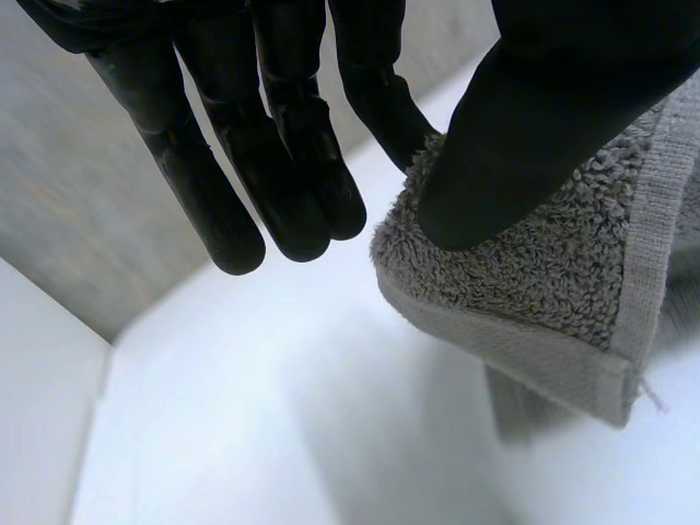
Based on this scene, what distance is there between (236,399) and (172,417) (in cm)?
8.7

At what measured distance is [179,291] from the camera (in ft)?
2.25

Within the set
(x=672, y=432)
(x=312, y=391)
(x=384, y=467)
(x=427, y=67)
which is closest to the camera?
(x=672, y=432)

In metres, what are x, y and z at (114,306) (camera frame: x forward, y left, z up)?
(0.679, 0.377, -0.065)

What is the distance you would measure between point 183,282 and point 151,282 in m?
0.05

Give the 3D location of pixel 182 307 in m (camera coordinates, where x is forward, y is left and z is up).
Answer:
(0.628, 0.248, -0.061)

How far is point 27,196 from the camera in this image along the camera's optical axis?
23.02 inches

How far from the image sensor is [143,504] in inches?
13.74

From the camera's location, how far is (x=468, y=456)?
0.776ft

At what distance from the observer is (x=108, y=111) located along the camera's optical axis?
58.5 centimetres

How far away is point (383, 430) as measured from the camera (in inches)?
10.97

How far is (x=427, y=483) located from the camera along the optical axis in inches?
9.32

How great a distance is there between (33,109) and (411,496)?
2.104 feet

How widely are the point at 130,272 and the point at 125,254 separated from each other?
0.03 metres

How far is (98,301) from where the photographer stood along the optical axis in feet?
2.19

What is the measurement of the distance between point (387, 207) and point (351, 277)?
11.7 centimetres

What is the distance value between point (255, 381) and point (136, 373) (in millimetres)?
244

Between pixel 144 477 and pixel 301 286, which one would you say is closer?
pixel 144 477

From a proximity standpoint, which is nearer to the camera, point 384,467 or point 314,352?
point 384,467

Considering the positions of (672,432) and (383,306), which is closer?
(672,432)

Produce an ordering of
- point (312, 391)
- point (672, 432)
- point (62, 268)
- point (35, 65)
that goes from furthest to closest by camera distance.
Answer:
point (62, 268), point (35, 65), point (312, 391), point (672, 432)

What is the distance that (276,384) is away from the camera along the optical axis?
0.37 meters

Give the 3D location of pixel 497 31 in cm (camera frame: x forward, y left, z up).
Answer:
(76.4, -26.2, 42.2)
